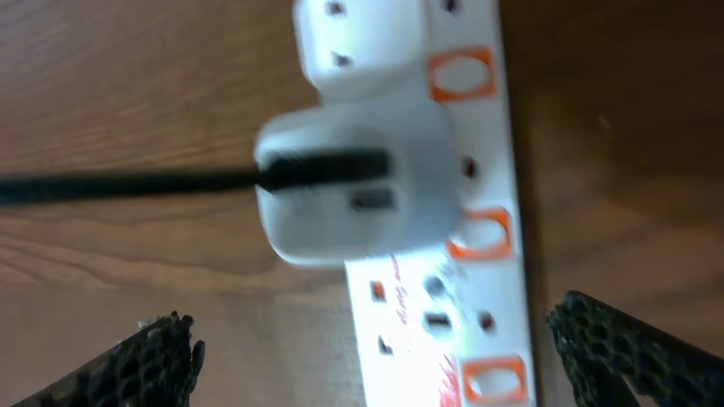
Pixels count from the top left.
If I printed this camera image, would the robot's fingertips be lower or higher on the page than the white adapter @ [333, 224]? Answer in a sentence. The robot's fingertips are lower in the camera image.
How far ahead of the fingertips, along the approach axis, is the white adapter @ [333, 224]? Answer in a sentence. The fingertips would draw even with the white adapter @ [333, 224] after a forward move of 29 mm.
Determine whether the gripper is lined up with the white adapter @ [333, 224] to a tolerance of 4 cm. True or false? true
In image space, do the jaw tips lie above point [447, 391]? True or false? True.
